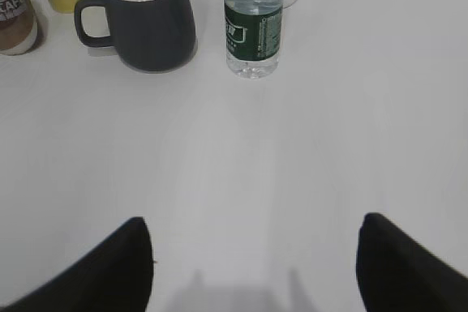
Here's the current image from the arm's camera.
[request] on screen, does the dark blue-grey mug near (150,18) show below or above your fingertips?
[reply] Above.
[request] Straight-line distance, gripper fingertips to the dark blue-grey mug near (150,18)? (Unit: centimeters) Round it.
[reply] About 31 centimeters.
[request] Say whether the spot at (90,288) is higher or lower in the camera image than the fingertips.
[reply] Lower.
